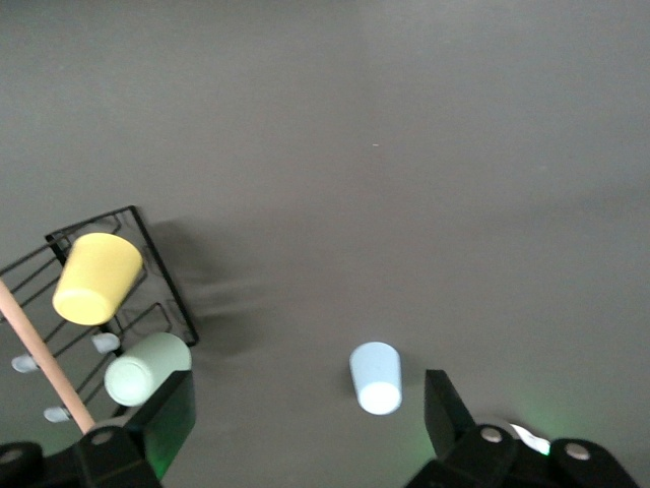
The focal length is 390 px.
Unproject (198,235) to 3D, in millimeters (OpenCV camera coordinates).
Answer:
(-179, -14, 544)

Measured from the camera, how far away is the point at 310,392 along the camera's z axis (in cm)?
64.7

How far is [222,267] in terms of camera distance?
1.843ft

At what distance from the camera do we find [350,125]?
49.0 centimetres

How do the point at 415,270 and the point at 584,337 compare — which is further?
the point at 584,337

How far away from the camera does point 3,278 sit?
56.4 centimetres

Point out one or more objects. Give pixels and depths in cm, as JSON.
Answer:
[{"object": "blue cup", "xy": [376, 377], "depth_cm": 54.4}]

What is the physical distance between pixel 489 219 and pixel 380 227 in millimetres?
149

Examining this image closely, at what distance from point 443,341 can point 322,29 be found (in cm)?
46.7

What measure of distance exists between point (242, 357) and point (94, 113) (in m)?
0.397

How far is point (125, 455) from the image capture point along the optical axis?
9.9cm

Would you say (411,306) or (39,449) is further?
(411,306)

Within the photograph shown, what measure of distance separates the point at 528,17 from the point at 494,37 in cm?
4.2

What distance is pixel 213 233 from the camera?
1.779 ft

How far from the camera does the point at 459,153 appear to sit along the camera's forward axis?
50.3 cm

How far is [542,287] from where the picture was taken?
0.576 meters

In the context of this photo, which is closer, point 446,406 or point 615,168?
point 446,406

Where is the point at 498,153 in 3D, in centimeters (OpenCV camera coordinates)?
(21.9, -11.9, 50.4)
